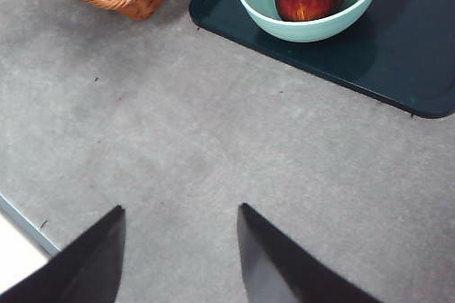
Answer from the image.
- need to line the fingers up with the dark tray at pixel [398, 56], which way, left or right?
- right
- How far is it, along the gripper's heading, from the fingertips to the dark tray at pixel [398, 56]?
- 230 mm
